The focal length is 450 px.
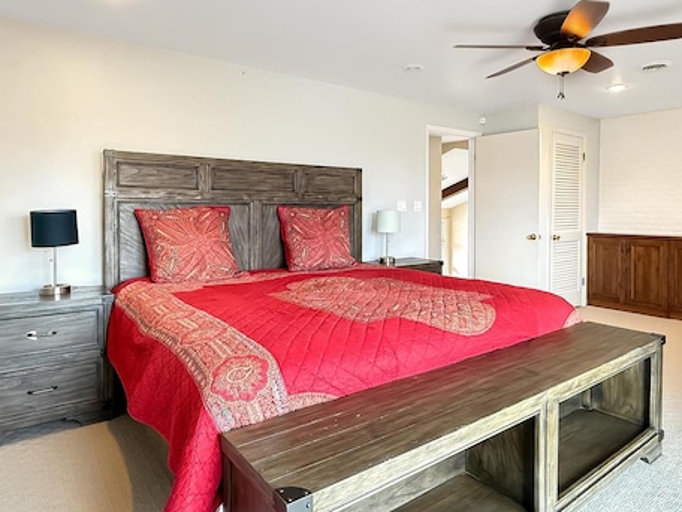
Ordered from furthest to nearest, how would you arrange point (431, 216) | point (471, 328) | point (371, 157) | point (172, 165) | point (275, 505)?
point (431, 216) → point (371, 157) → point (172, 165) → point (471, 328) → point (275, 505)

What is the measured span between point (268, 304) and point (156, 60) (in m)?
2.17

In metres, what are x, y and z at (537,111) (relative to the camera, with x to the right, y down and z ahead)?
(2.16, -1.58, 4.74)

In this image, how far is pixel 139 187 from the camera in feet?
10.6

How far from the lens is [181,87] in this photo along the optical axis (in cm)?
342

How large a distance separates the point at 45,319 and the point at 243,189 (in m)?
1.57

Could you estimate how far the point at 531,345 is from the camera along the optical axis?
7.05ft

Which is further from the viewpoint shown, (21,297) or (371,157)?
(371,157)

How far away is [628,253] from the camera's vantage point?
16.8 ft

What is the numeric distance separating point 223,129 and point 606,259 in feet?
15.2

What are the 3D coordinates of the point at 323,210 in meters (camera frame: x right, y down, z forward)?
(-0.14, -0.40, 3.90)

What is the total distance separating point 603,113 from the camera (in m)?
5.16

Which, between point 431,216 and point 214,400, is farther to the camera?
point 431,216

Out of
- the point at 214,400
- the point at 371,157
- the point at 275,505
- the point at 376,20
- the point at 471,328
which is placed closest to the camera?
the point at 275,505

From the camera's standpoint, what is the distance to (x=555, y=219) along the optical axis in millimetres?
4993

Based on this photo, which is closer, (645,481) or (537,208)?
(645,481)

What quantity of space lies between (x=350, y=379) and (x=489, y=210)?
13.6ft

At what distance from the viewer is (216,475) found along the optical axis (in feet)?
4.45

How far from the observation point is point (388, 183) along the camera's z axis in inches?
180

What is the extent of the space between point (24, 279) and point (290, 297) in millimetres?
1783

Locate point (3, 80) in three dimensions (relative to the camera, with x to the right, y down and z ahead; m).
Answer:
(-2.04, -1.08, 2.87)

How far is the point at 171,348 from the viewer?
5.80 feet

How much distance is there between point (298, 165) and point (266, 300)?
1824 mm
